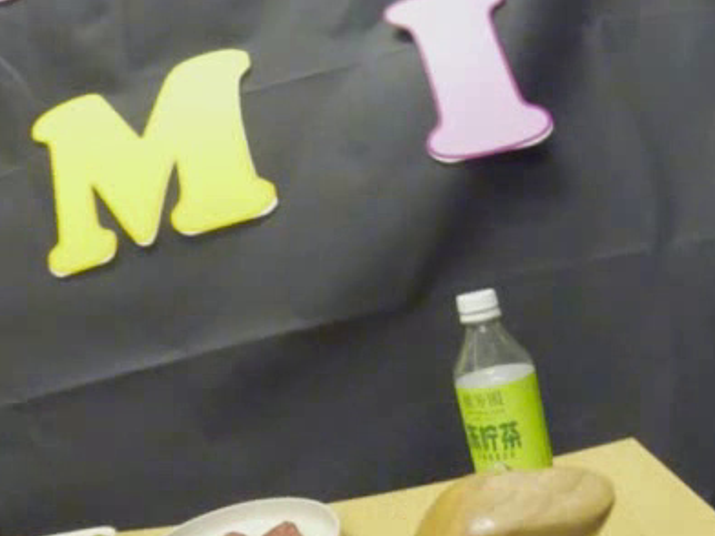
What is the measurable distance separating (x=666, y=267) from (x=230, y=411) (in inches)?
23.35

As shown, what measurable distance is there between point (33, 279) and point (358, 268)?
1.536ft

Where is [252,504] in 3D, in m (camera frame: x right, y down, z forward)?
(-0.108, 0.256, 0.522)

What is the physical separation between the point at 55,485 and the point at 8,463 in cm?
8.8

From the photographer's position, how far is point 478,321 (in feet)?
1.292

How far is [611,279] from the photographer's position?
0.667 m

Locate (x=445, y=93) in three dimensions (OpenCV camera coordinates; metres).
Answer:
(0.105, -0.255, 0.710)

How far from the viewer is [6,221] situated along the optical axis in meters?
0.760

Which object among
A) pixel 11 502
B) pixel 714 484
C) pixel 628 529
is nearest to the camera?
pixel 628 529

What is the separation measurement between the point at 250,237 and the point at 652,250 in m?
0.505

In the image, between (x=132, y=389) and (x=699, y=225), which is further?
(x=132, y=389)

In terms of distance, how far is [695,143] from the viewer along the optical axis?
65.0 cm

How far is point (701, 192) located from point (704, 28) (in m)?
0.289

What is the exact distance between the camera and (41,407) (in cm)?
72.2

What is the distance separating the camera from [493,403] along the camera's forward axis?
1.227 ft

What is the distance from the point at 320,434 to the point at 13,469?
1.555 ft

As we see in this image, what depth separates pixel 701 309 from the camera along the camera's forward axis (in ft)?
2.083

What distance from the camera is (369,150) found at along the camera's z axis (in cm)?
73.1

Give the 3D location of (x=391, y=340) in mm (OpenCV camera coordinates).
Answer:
(42, 101, 716)

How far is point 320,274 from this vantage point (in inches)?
28.59

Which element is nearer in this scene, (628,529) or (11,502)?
(628,529)

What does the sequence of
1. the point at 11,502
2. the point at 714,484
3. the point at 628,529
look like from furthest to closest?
1. the point at 11,502
2. the point at 714,484
3. the point at 628,529
